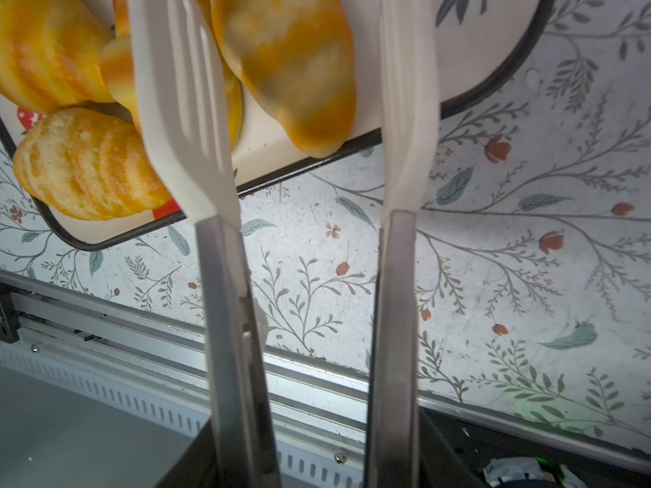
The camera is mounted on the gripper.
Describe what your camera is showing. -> The white-tipped fingers of a gripper reach over a dark-rimmed tray of golden, ridged bread rolls, set on a white surface patterned with leaves and orange flowers, with metal rails along its edge.
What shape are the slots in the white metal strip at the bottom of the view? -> They are narrow and elongated, lined up in a row.
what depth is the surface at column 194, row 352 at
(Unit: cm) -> Roughly 24.8 cm.
